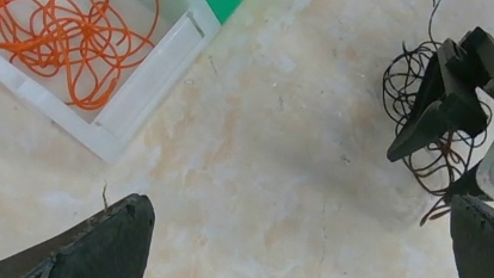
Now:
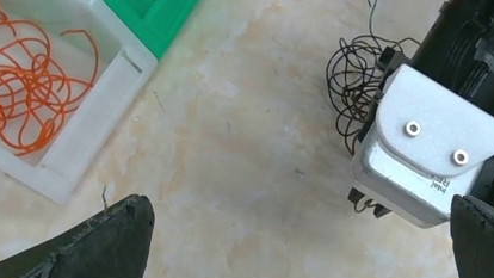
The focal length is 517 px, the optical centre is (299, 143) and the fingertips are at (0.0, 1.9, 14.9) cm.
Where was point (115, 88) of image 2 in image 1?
[176, 51]
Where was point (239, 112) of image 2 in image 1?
[292, 89]
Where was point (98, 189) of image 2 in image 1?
[143, 151]
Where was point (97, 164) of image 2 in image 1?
[146, 124]
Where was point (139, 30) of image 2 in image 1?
out of view
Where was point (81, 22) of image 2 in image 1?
out of view
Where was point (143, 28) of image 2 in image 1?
out of view
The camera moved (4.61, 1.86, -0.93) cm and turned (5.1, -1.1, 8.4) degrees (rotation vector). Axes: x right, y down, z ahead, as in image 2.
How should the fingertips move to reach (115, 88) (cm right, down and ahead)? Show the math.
Same point in image 1: (176, 51)
Lens distortion: small
Without the rotation = (176, 51) rotated by (-5.1, 1.1, -8.4) degrees = (179, 116)
Disparity in x = 179 - 115 = 64 px
Pixels from centre = 179 - 299 = -120 px
Depth = (focal length · move right - pixels from centre · move ahead) / disparity = (517 · 4.61 - (-120) · (-0.93)) / 64 = (2383.37 - 111.6) / 64 = 2271.77 / 64 = 35.5 cm
Right of the camera = (x - centre x) · depth / focal length = (115 - 299) · 35.5 / 517 = -12.6 cm
Down from the camera = (y - centre y) · depth / focal length = (88 - 143) · 35.5 / 517 = -3.8 cm
From the fingertips = (right, down, depth) - fingertips = (-12.6, -3.8, 35.5) - (0.0, 1.9, 14.9) = (-12.6, -5.7, 20.6) cm
Would closing now pinch that exact spot? no
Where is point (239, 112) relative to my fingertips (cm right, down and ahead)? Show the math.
Same point in image 1: (292, 89)
Lens distortion: small
Without the rotation = (292, 89) rotated by (-5.1, 1.1, -8.4) degrees = (297, 136)
Disparity in x = 297 - 239 = 58 px
Pixels from centre = 297 - 299 = -2 px
Depth = (focal length · move right - pixels from centre · move ahead) / disparity = (517 · 4.61 - (-2) · (-0.93)) / 58 = (2383.37 - 1.86) / 58 = 2381.51 / 58 = 41.1 cm
Right of the camera = (x - centre x) · depth / focal length = (239 - 299) · 41.1 / 517 = -4.8 cm
Down from the camera = (y - centre y) · depth / focal length = (112 - 143) · 41.1 / 517 = -2.5 cm
From the fingertips = (right, down, depth) - fingertips = (-4.8, -2.5, 41.1) - (0.0, 1.9, 14.9) = (-4.8, -4.4, 26.2) cm
Would closing now pinch that exact spot? no
